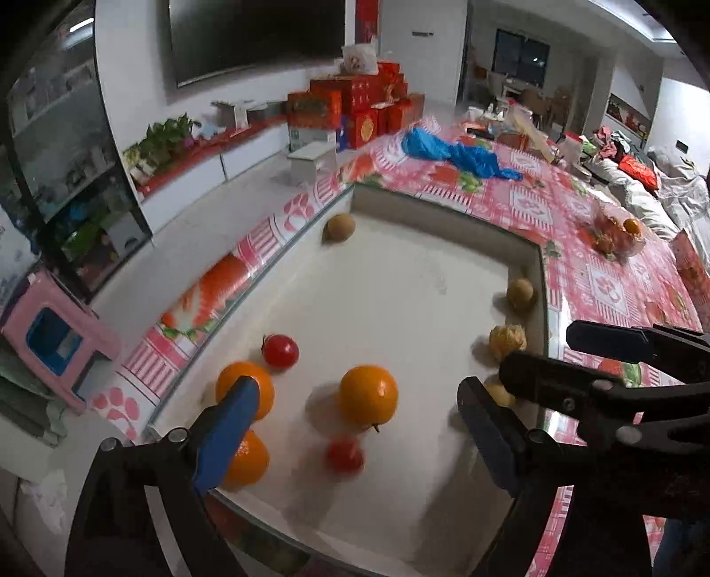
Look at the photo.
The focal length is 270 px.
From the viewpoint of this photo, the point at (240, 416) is 8.6cm away.
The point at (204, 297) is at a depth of 18.8cm.
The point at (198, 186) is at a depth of 121.3cm.
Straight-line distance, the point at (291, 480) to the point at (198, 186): 154.9cm.
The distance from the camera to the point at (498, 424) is 6.9cm.
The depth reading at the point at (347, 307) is 21.3cm.
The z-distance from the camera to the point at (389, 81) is 190.3cm.
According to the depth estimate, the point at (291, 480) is 13.3cm from the camera.
